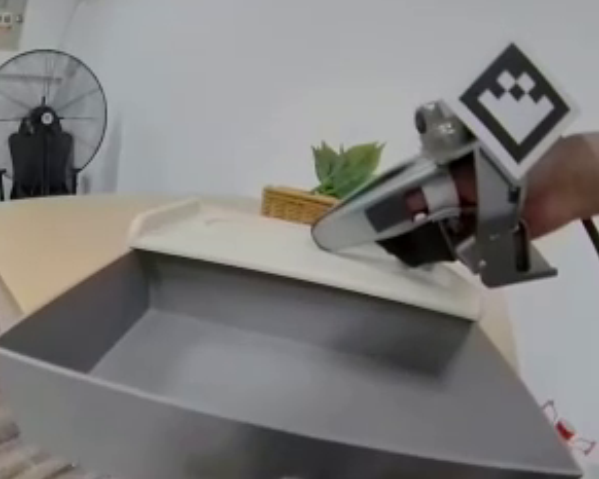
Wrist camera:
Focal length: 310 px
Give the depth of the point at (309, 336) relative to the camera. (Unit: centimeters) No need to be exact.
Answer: About 21 centimeters
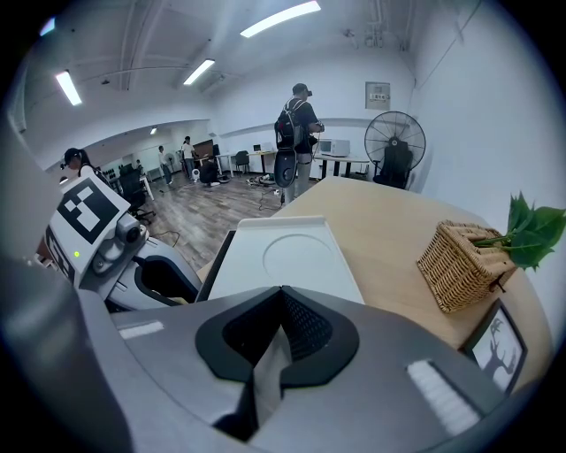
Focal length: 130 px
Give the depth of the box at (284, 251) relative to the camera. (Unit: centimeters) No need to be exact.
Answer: About 16 centimeters
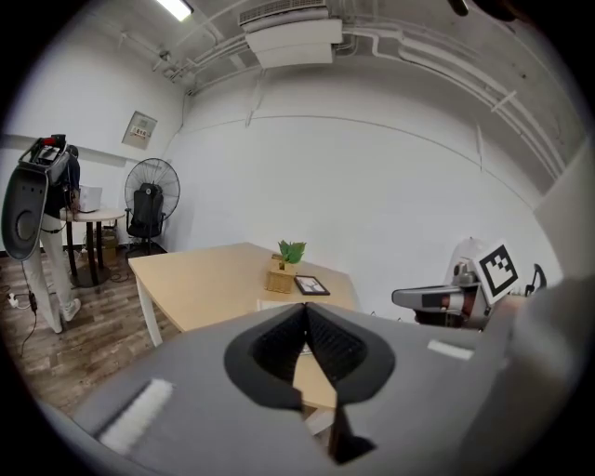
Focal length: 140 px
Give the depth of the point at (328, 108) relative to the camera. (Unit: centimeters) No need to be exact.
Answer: About 108 centimeters
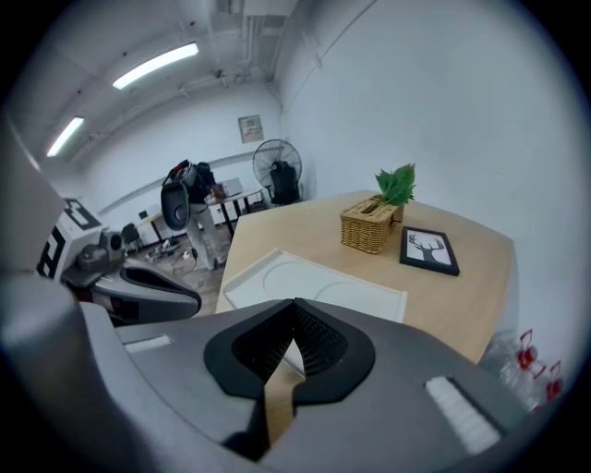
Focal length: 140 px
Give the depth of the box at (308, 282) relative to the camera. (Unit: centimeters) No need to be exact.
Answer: About 21 centimeters
